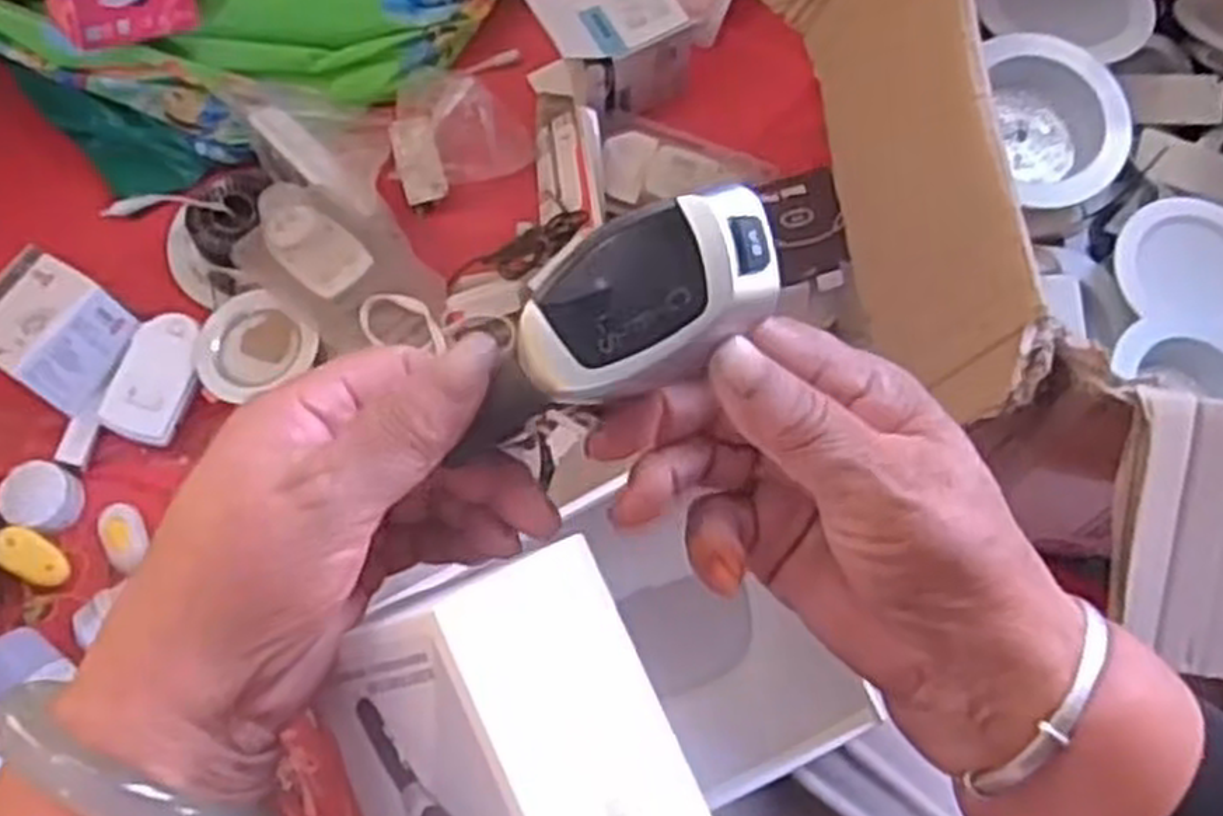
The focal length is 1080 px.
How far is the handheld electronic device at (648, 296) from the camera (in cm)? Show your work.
Endpoints: (515, 347), (779, 253)
Physical size ~ 7.2 cm
Apparent size = sqrt((779 - 515)**2 + (347 - 253)**2) = 280 px
Depth = focal length * physical size / apparent size = 1080 * 7.2 / 280 = 27.8 cm
